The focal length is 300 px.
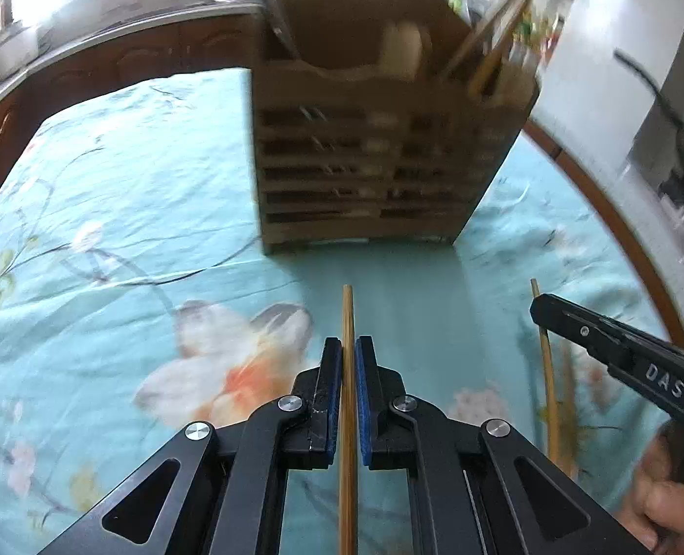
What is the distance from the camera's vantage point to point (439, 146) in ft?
0.469

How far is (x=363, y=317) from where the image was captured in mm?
174

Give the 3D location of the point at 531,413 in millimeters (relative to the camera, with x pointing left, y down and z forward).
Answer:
(-120, 88, 150)

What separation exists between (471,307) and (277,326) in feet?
0.410

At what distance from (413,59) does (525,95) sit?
0.070 metres

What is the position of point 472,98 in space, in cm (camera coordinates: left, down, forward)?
(-6.3, -8.6, 11.7)

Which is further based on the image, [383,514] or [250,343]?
[250,343]

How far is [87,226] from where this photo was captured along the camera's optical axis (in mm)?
175

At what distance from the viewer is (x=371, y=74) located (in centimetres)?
10.3

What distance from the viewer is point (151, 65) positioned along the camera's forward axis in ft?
2.390

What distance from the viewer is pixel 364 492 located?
119 mm

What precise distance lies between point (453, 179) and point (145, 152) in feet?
0.900

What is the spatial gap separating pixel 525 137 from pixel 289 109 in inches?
17.60

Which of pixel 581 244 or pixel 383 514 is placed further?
pixel 581 244

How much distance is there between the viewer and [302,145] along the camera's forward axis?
0.130m

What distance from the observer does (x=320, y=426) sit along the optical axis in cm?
7.1

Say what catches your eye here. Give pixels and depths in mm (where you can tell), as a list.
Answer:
- cloth (115, 203): 192 mm
- chopstick (347, 320)
- rack (383, 163): 149 mm

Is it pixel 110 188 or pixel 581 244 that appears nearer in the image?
pixel 110 188
